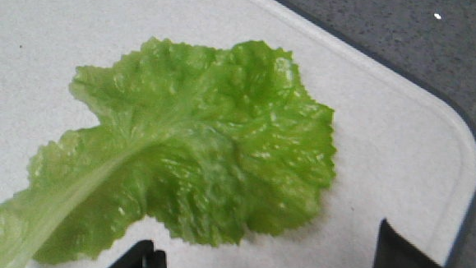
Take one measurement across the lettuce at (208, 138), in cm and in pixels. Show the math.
True span ≈ 14.0 cm
Opposite edges: (29, 165), (332, 120)
Span in pixels = √((332 − 29)² + (165 − 120)²) = 306 px
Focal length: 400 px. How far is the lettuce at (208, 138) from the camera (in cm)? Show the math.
Depth = focal length × true span ÷ span in pixels = 400 × 14.0 ÷ 306 = 18.3 cm
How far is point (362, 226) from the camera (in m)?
0.201
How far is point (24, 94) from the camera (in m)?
0.204
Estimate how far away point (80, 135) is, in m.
0.184
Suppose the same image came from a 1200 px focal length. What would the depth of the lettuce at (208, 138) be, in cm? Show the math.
Depth = focal length × true span ÷ span in pixels = 1200 × 14.0 ÷ 306 = 54.9 cm
